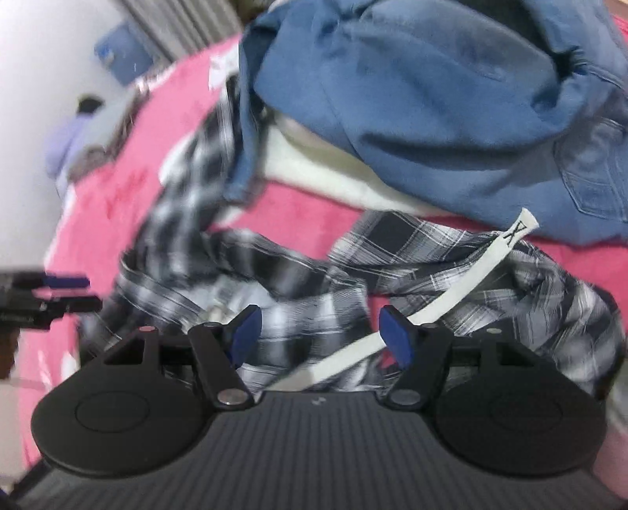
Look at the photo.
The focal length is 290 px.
* **the point at [338, 38]/the point at [123, 392] closer to camera:** The point at [123, 392].
* **the cream garment @ [314, 164] range from camera:** 237 mm.
* **distance from the cream garment @ [314, 164] to the point at [383, 167]:** 77 mm.
* **nearest to cam (the point at [444, 485]|the point at [258, 28]):** The point at [444, 485].
* **camera range to the point at [179, 146]:** 385 mm.
* **the point at [383, 167] depth (from camera):** 179 mm.
* **the point at [308, 351] z-depth:** 174 mm.
* **the point at [258, 28] to the point at [123, 392] dist:** 319 mm.
